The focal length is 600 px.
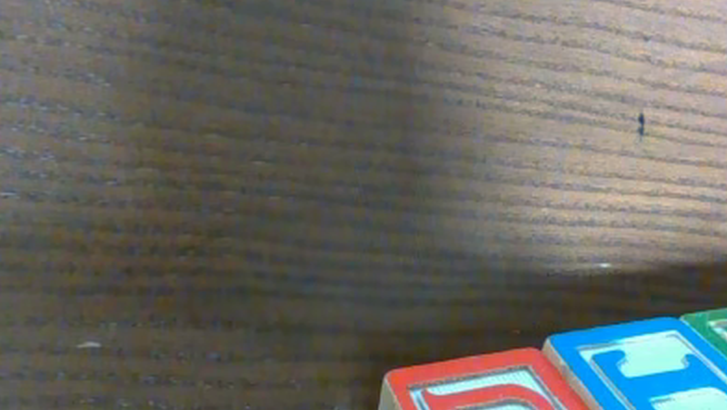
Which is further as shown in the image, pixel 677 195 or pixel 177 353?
pixel 677 195

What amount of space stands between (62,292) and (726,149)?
0.142 m

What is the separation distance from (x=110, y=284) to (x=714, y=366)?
0.106 metres

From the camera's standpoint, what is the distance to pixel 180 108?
10.1cm

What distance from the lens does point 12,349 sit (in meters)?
0.092

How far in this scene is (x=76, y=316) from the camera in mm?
95

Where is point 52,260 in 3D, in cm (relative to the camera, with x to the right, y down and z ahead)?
(-4.9, 0.9, 9.4)

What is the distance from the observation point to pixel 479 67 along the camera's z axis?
0.119 m

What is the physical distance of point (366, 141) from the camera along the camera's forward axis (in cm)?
11.1

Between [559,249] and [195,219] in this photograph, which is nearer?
[195,219]

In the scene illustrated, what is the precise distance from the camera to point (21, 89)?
93 mm

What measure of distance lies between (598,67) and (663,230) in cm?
3.9

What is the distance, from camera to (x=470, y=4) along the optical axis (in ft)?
0.389

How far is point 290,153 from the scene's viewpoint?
0.350 ft

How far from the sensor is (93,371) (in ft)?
0.314

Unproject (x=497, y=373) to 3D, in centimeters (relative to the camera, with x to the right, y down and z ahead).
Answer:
(2.3, 2.9, 10.1)

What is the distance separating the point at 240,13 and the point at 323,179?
0.103ft

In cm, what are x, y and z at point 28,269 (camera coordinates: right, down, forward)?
(-5.2, 1.0, 9.3)

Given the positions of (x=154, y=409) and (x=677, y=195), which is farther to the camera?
(x=677, y=195)

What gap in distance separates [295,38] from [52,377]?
2.73 inches
